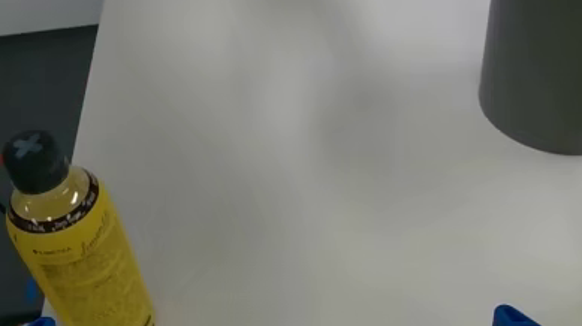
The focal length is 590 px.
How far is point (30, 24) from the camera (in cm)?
201.4
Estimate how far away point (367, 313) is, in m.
0.474
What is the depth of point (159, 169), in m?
0.590
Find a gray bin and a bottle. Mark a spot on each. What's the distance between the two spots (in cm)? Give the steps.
Gray bin: pixel (561, 35), depth: about 48.6 cm
Bottle: pixel (74, 266), depth: about 35.6 cm
Gap in the image plane: about 39.7 cm
Depth gap = 48.6 - 35.6 = 13.0 cm
Distance = sqrt(gap in the image plane^2 + depth gap^2) = sqrt(39.7^2 + 13.0^2) = 41.8 cm
